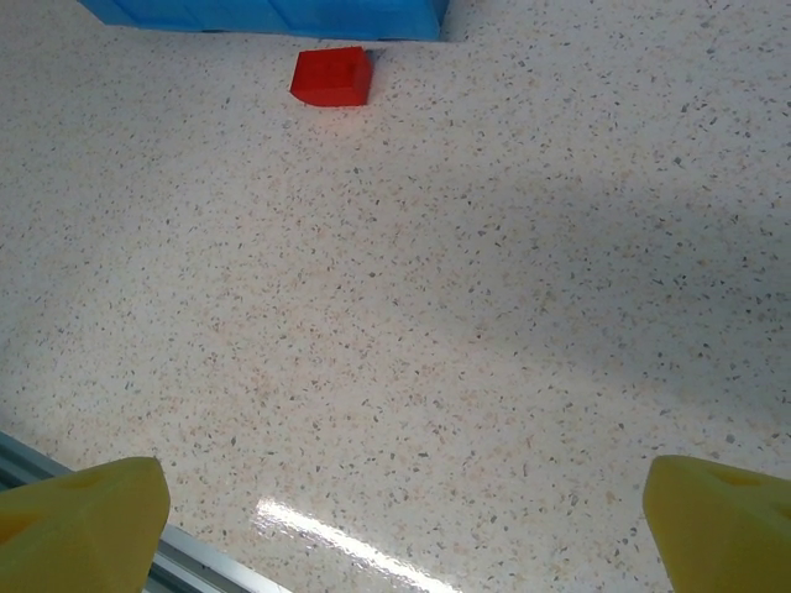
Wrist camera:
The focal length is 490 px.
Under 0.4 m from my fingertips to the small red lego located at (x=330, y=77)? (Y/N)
Y
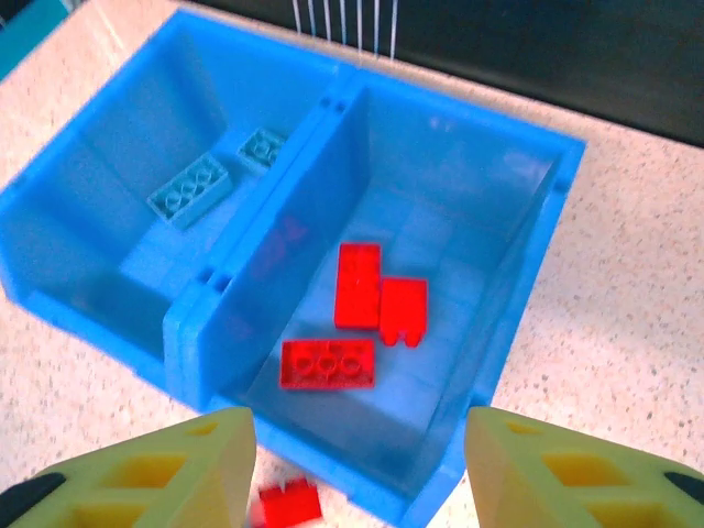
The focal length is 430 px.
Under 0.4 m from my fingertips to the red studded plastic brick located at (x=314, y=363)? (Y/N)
Y
